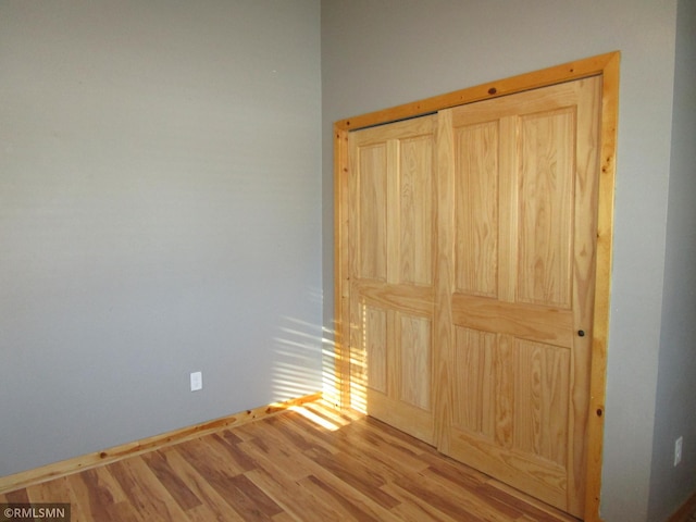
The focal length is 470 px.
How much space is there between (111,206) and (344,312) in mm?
1621

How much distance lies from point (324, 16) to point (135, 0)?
1.27 meters

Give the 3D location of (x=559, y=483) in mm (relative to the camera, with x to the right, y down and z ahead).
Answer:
(985, 1035, 2201)

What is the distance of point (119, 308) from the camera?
265 centimetres

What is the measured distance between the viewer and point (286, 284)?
3.33 metres

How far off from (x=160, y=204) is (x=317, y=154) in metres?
1.18

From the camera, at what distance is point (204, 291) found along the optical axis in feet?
9.70

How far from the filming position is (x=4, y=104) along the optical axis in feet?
7.53

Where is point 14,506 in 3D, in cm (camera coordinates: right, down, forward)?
(-158, 117, 225)

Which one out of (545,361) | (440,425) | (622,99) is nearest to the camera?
(622,99)

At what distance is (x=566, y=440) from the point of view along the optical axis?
86.0 inches

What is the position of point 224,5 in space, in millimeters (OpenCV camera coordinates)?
(-767, -1585, 2938)

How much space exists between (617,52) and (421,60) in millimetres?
1084

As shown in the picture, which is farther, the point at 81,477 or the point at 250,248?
the point at 250,248

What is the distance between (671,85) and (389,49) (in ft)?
5.23

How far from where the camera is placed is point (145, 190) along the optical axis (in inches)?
106

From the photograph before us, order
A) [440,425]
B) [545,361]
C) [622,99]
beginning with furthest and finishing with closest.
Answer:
1. [440,425]
2. [545,361]
3. [622,99]

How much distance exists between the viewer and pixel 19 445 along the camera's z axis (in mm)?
2408

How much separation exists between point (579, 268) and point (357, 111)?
1.75 m

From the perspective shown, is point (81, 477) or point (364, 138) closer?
point (81, 477)

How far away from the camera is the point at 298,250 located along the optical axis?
11.1 ft

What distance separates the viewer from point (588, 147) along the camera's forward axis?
6.66 ft

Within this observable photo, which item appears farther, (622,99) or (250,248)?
(250,248)
